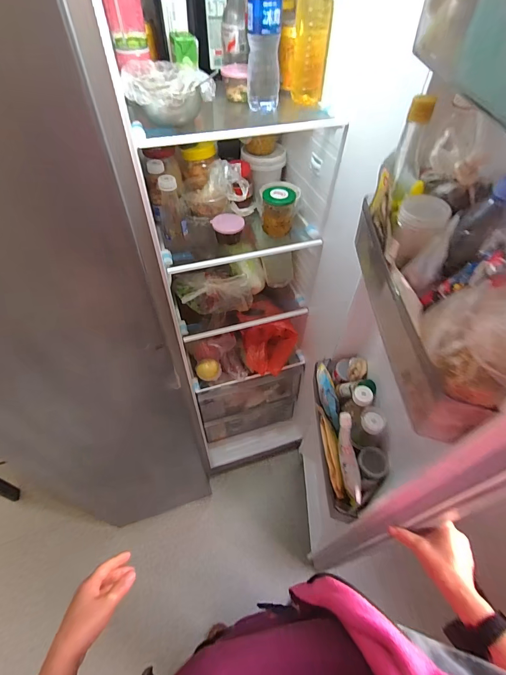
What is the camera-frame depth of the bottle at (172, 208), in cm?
81.5
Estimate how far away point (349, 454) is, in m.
0.615
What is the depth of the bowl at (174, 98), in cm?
61.2
